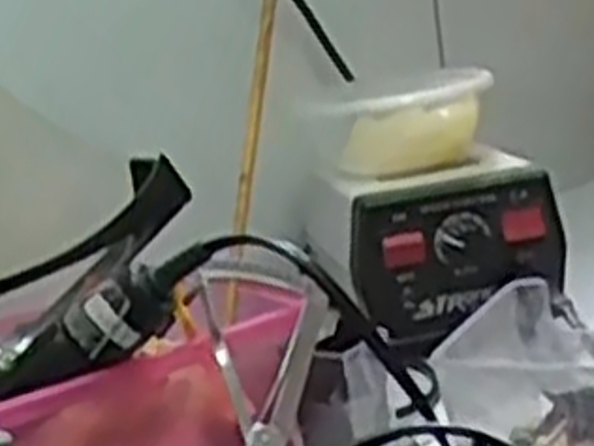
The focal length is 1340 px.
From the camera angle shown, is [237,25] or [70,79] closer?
[237,25]

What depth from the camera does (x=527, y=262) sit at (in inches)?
25.68

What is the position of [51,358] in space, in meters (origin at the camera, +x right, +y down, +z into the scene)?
(-0.090, 0.050, 0.490)

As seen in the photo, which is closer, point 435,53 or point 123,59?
point 123,59

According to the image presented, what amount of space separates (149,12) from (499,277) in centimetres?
24.5

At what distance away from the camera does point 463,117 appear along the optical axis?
2.230ft

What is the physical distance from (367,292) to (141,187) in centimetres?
12.9

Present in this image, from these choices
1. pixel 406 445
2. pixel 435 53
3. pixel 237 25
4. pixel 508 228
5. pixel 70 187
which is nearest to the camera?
pixel 406 445

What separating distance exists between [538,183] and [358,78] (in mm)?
173

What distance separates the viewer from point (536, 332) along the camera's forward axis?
0.538 meters

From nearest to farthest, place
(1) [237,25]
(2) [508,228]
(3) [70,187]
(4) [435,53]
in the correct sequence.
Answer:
1. (3) [70,187]
2. (2) [508,228]
3. (1) [237,25]
4. (4) [435,53]

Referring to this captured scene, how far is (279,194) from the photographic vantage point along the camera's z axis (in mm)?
728

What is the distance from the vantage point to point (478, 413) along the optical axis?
0.520 meters

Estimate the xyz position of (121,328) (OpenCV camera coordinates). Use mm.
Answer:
(-63, 38, 483)

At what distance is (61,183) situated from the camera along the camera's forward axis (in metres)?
0.582

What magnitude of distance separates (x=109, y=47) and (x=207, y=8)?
0.074m

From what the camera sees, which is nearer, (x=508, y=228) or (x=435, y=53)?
(x=508, y=228)

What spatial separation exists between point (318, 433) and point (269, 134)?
0.210 metres

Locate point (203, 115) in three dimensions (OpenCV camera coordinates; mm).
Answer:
(-51, -59, 737)

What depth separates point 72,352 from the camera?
48.7 cm

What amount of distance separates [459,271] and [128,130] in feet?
0.765

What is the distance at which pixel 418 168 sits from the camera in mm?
687

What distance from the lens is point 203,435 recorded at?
543 mm
